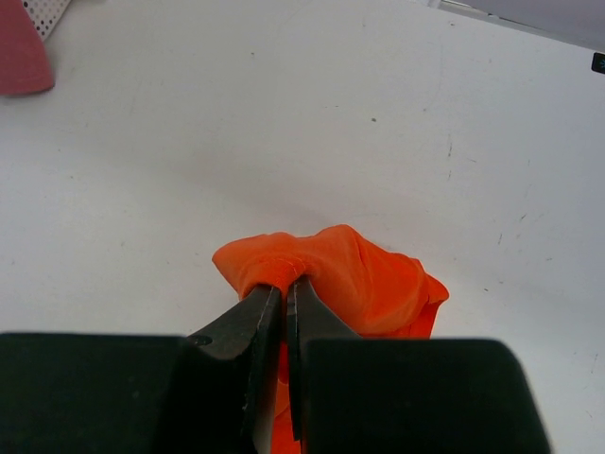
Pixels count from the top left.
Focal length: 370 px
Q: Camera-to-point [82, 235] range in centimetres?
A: I'd say 48.4 cm.
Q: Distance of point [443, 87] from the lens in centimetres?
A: Looks like 52.7 cm.
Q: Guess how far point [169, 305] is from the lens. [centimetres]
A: The camera is 45.7 cm from point [169, 305].
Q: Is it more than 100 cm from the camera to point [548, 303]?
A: Nope.
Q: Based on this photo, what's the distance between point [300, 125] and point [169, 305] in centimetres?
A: Roughly 29.6 cm in a straight line.
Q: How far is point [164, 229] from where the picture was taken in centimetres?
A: Maybe 48.4 cm.
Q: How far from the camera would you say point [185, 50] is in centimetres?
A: Point [185, 50] sits about 55.5 cm away.
